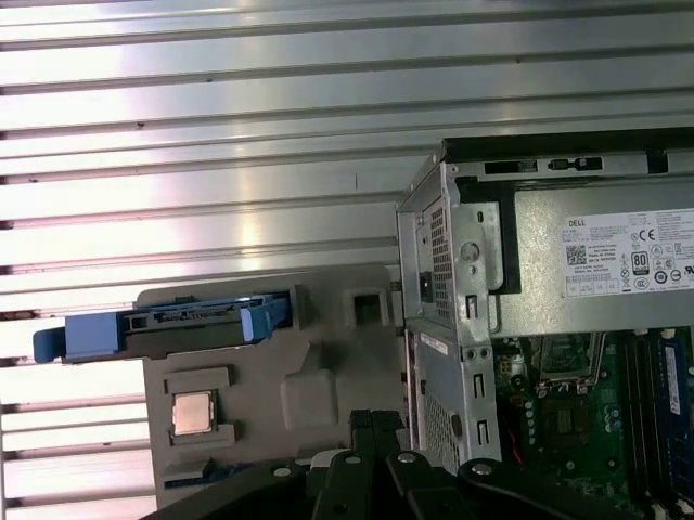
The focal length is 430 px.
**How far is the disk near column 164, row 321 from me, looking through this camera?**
about 22 cm

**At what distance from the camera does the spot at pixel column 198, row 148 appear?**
about 38 cm

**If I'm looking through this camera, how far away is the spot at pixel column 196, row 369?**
about 36 cm

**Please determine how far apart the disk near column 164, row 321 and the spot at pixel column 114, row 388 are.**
about 20 cm

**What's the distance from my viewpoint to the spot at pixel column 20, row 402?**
about 37 cm

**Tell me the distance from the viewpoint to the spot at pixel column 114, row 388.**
about 37 cm

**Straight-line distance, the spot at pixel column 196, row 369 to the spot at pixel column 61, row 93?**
about 28 cm

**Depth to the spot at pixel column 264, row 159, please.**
about 38 cm

